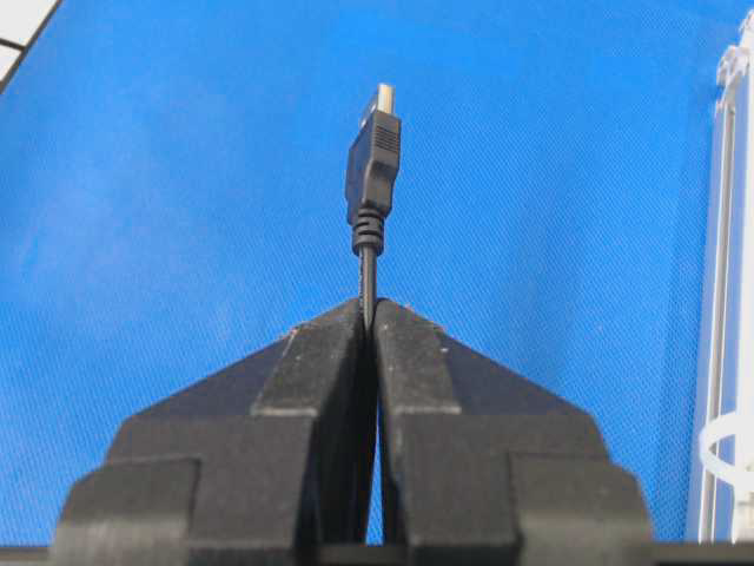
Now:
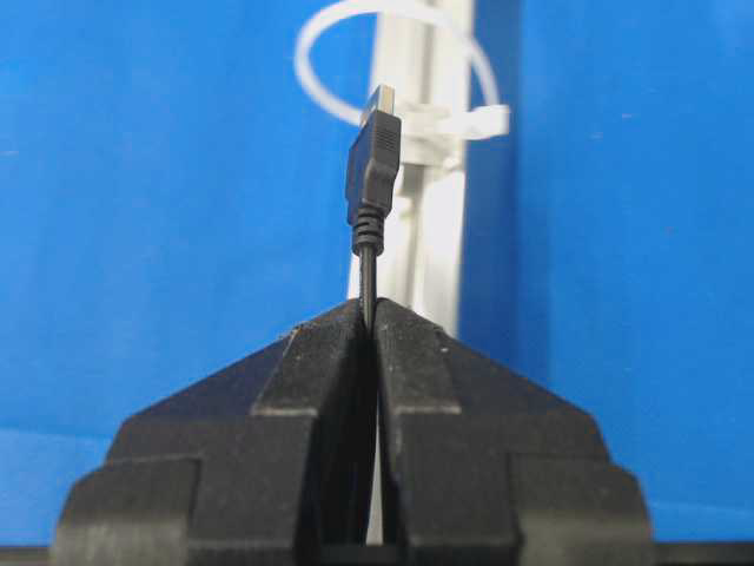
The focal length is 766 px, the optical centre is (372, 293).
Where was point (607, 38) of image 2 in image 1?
out of view
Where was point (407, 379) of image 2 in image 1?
on the gripper
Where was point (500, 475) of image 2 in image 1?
on the gripper
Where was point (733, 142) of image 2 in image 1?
out of view
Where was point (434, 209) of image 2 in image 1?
out of view
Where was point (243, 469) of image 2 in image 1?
on the gripper
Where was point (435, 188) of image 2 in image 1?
out of view
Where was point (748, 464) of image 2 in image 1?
out of view
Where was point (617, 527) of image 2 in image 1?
on the gripper
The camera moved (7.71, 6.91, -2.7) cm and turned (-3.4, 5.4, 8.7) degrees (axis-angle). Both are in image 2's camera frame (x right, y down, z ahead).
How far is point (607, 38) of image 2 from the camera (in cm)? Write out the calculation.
Match in image 1: out of view, so can't triangulate
Depth by eye ≈ 27.6 cm
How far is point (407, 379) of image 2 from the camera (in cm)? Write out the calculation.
Match in image 1: it moves with the camera, so can't triangulate
Depth by eye ≈ 9.8 cm
